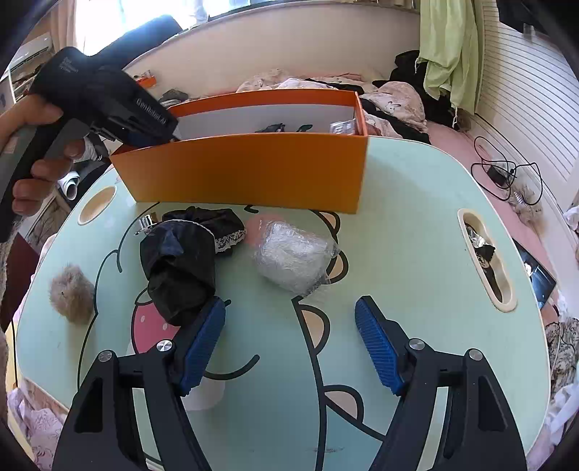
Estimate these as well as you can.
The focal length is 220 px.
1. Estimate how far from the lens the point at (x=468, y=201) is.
16.8 centimetres
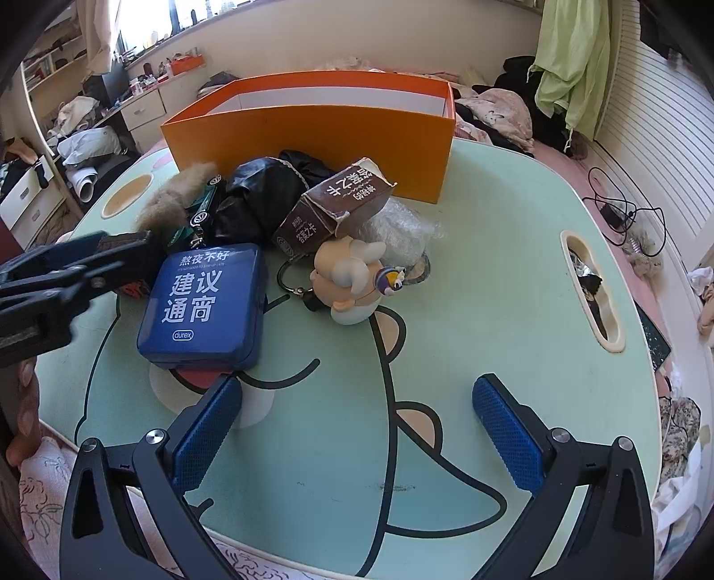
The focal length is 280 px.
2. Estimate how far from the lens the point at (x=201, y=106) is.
19.5 centimetres
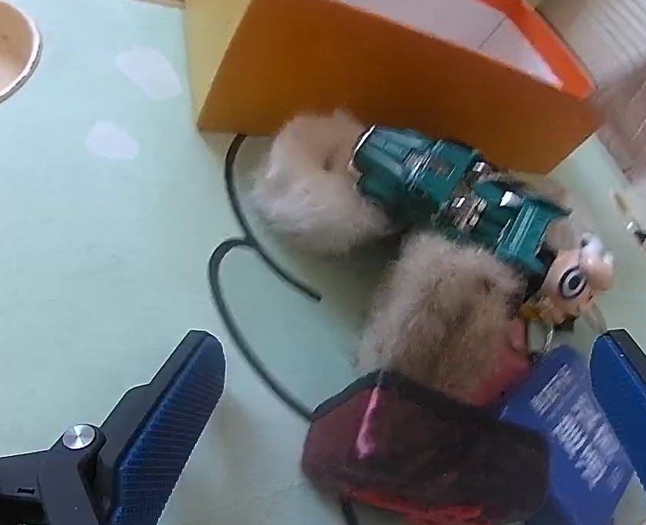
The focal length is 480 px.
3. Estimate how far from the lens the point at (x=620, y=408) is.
8.7 centimetres
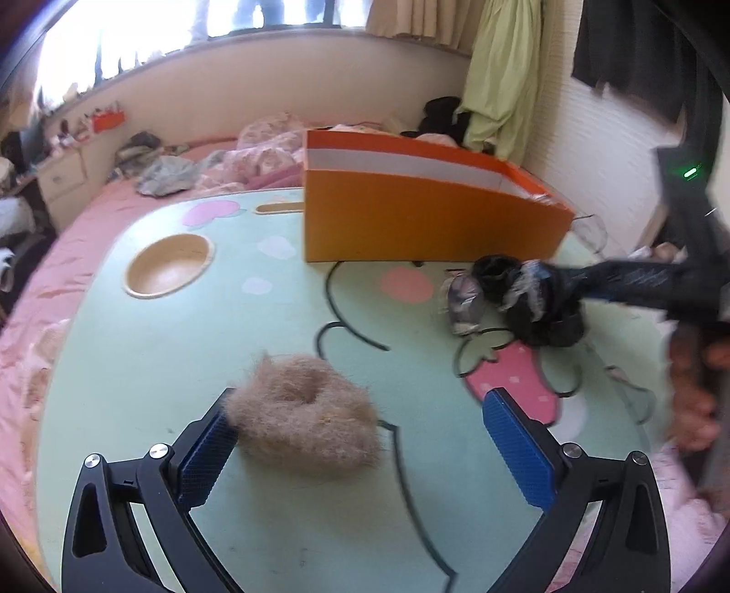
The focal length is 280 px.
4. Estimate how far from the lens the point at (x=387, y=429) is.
11.5 centimetres
